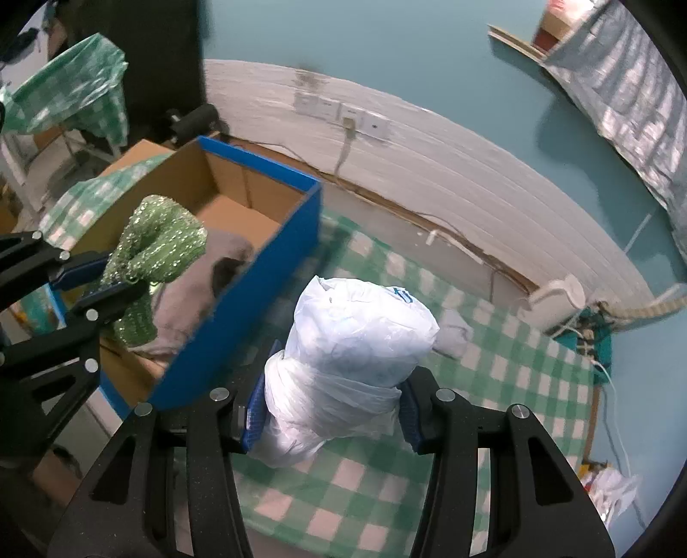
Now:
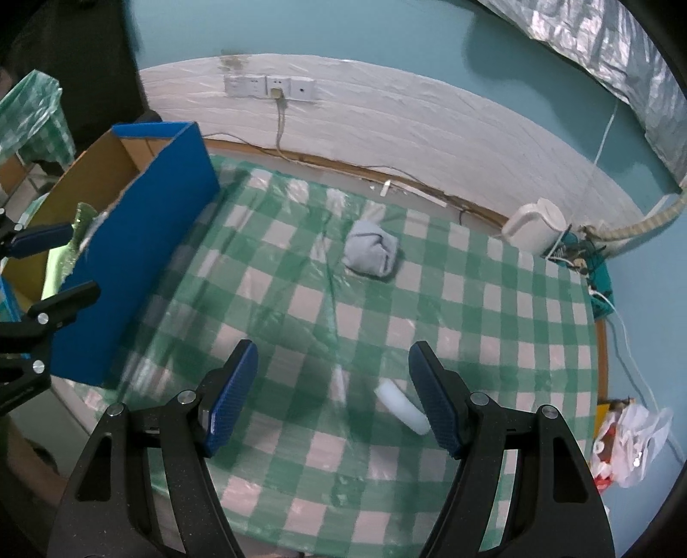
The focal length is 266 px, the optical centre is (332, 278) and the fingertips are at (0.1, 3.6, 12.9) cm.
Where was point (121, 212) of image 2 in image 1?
[247, 274]
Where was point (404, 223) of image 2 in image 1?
[474, 310]
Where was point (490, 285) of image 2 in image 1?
[524, 367]
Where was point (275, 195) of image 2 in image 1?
[374, 265]
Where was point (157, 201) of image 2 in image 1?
[275, 260]
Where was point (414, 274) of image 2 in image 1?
[474, 355]
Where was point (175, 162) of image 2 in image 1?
[299, 221]
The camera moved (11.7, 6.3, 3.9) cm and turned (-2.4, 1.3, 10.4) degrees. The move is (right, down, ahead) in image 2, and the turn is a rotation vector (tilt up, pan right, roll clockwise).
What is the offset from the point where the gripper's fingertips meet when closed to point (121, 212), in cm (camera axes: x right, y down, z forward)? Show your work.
In image 1: (247, 274)
Lens distortion: too large to triangulate
Estimated depth ≈ 18.3 cm
Right of the camera ≈ -19.6 cm
Down from the camera ≈ -6.1 cm
From the fingertips = (right, down, depth) - fingertips = (-19.6, -6.1, 18.3) - (0.1, 3.6, 12.9) = (-19.7, -9.7, 5.4) cm
Would closing now pinch that exact spot? no
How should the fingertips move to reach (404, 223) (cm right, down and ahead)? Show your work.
In image 1: (474, 310)
Lens distortion: too large to triangulate
Estimated depth ≈ 31.6 cm
Right of the camera ≈ 9.0 cm
Down from the camera ≈ -6.7 cm
From the fingertips = (right, down, depth) - fingertips = (9.0, -6.7, 31.6) - (0.1, 3.6, 12.9) = (8.9, -10.3, 18.7) cm
Would closing now pinch that exact spot? no
